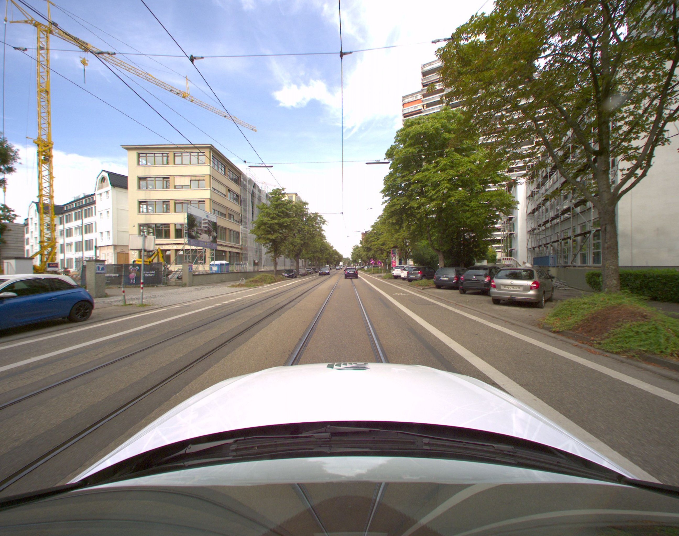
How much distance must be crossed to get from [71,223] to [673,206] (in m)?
105

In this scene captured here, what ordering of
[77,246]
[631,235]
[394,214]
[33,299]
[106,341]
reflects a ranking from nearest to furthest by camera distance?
1. [106,341]
2. [33,299]
3. [631,235]
4. [394,214]
5. [77,246]

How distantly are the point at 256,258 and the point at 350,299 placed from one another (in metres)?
50.0

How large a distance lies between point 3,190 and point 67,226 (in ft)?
255

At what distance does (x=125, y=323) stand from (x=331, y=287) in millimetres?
12530

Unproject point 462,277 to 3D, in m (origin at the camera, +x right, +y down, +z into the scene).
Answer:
(6.30, 0.56, 13.55)

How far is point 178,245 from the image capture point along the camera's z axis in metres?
41.0

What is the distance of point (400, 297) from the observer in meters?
12.2

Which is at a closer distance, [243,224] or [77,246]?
[243,224]

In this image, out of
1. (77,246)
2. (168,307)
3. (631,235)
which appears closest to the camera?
(168,307)

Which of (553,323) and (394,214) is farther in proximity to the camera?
(394,214)

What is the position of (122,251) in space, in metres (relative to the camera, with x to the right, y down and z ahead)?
(-43.19, -2.89, 49.53)

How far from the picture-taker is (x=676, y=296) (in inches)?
361

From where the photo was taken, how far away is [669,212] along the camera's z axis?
12.4 metres

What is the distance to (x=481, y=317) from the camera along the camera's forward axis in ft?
24.6

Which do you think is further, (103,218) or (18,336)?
(103,218)

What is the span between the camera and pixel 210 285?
22.3 metres

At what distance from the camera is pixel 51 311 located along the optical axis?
273 inches

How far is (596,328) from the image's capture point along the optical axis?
4989mm

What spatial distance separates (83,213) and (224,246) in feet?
159

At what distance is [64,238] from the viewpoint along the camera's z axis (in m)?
70.2

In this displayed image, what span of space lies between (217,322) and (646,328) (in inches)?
360

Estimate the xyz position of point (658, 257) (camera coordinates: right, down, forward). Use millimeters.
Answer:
(15495, -455, 12524)
